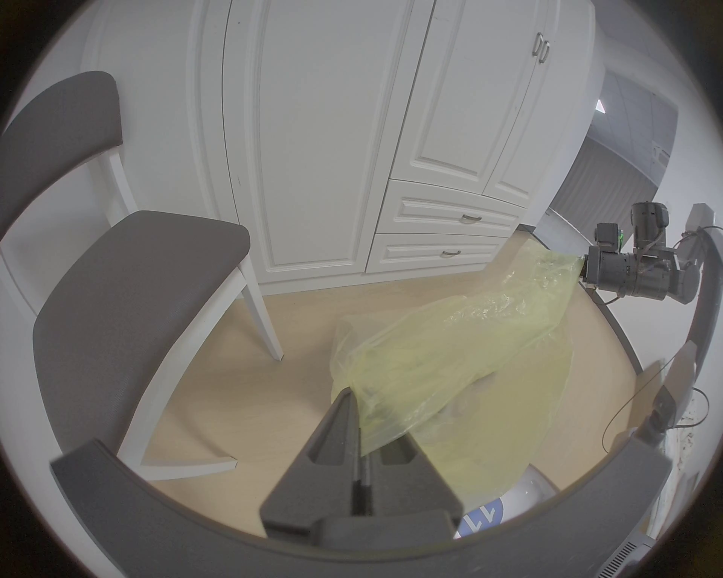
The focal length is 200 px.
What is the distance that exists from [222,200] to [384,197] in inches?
16.87

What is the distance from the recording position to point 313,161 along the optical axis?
0.40 m

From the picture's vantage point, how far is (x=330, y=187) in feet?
1.52

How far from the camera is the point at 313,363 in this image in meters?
0.57

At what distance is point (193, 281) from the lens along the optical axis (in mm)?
175

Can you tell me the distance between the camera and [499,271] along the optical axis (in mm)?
1126

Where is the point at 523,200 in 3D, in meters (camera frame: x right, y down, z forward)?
(0.744, -0.408, 0.684)

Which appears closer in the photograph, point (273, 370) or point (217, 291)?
point (217, 291)

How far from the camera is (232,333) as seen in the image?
575 millimetres

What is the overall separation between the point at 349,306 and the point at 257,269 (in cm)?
35.4

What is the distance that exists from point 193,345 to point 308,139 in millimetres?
442

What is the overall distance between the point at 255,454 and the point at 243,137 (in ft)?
2.43

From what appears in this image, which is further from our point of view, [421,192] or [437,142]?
[421,192]

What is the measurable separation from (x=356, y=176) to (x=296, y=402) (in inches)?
24.71

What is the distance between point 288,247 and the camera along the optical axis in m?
0.56

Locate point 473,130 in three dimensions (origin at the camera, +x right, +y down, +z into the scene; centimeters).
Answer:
(32.3, -46.0, 41.5)

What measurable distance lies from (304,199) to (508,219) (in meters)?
0.90

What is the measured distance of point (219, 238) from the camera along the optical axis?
0.23 m

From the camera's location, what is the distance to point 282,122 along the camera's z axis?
0.31 metres

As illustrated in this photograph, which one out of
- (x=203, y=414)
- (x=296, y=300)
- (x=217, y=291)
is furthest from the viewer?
(x=296, y=300)

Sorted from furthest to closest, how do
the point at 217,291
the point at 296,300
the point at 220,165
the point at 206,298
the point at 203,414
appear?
the point at 296,300 > the point at 203,414 > the point at 220,165 > the point at 217,291 > the point at 206,298

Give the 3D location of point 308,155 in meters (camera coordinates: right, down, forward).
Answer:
(-0.119, -0.306, 0.383)

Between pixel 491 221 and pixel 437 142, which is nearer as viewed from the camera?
pixel 437 142
